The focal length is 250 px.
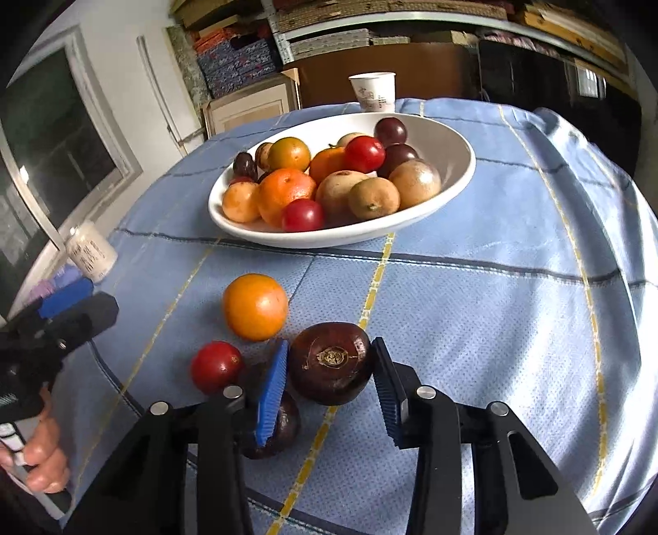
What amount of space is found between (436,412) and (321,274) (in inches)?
4.81

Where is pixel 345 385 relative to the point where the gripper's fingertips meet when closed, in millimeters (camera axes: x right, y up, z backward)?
(5, -10, 23)

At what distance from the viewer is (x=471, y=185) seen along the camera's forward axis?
0.656 feet

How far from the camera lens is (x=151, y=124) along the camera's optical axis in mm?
943

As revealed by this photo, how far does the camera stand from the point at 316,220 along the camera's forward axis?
0.155 meters

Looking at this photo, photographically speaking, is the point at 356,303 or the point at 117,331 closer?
the point at 356,303

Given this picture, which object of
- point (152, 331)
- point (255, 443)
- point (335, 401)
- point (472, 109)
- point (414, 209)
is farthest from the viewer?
point (472, 109)

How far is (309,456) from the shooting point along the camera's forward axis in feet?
0.335

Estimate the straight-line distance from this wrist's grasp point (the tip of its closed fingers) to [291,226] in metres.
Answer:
0.079

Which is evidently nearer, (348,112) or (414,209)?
(414,209)

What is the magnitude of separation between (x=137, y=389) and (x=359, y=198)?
0.214m

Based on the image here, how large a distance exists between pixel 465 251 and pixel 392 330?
78 millimetres

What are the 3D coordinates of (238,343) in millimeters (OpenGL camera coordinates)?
(-59, -40, -152)

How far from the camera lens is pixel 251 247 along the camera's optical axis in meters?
0.208

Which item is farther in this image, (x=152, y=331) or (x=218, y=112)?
(x=218, y=112)

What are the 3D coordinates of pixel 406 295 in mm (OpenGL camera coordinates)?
(45, -9, -147)

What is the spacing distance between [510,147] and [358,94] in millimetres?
246

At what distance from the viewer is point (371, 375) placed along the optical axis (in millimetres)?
113

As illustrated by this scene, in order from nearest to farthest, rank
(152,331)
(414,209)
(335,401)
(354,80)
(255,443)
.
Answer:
(255,443) → (335,401) → (414,209) → (152,331) → (354,80)

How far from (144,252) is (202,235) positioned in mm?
111

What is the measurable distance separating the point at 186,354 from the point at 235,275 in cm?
7.4

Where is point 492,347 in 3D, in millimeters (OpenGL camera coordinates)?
(87, -36, -113)

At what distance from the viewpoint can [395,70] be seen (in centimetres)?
82.4

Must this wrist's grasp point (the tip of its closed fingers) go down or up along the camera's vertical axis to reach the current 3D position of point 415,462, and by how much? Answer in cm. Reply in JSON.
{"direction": "down", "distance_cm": 4.7}

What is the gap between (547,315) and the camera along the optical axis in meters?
0.112

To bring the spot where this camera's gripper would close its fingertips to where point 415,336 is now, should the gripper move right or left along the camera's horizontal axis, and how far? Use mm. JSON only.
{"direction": "right", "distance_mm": 45}

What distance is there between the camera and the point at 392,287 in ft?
0.502
